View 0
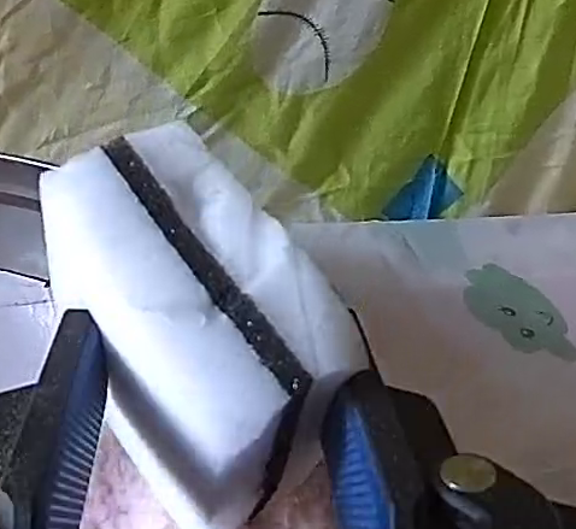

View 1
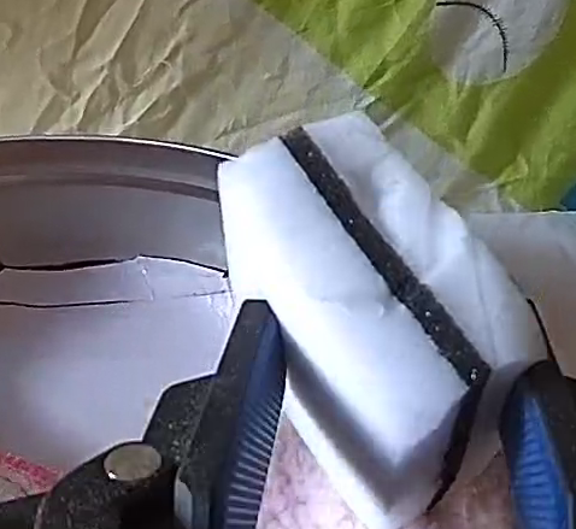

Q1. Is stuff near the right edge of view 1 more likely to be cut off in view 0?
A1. No

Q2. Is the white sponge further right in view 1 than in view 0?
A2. Yes

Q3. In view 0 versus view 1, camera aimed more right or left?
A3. Right

